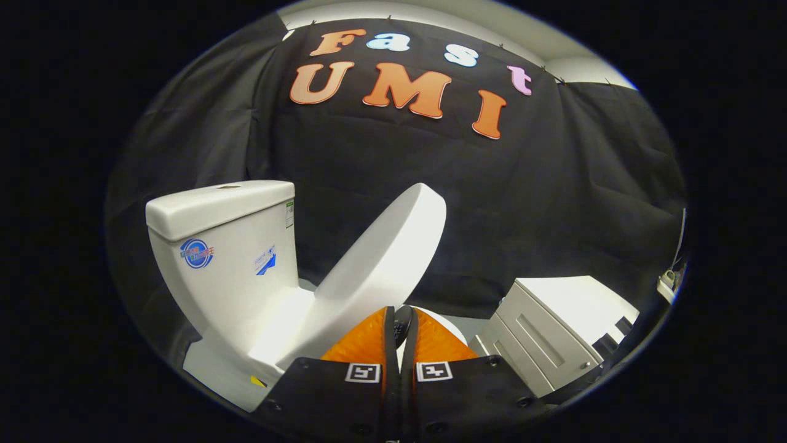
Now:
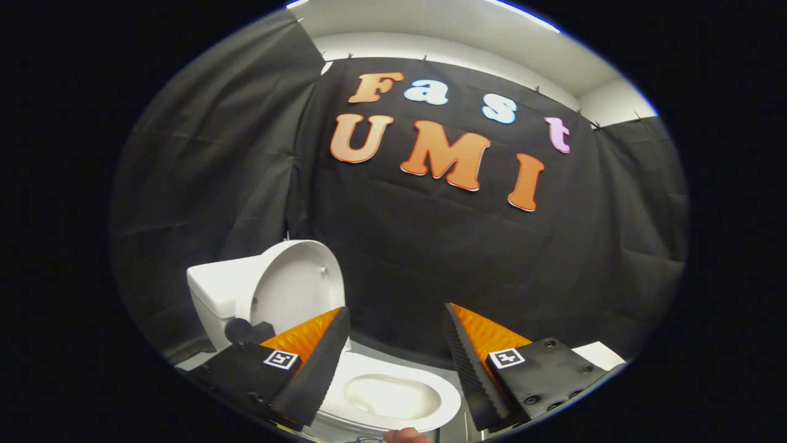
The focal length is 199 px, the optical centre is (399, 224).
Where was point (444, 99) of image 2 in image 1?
[406, 47]
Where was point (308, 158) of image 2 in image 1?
[267, 109]
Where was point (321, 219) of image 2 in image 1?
[283, 165]
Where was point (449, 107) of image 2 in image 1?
[411, 53]
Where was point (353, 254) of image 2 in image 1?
[320, 192]
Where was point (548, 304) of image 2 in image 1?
[523, 233]
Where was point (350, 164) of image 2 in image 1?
[311, 105]
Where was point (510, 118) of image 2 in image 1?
[472, 63]
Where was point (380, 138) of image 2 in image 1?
[341, 79]
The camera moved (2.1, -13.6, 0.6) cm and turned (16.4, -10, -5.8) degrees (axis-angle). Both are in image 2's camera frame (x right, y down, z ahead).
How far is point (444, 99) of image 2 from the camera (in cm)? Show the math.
In image 1: (406, 47)
Lens distortion: too large to triangulate
Depth by eye ~ 100.5 cm
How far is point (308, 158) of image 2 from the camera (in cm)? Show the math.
In image 1: (267, 109)
Lens distortion: too large to triangulate
Depth by eye ~ 121.7 cm
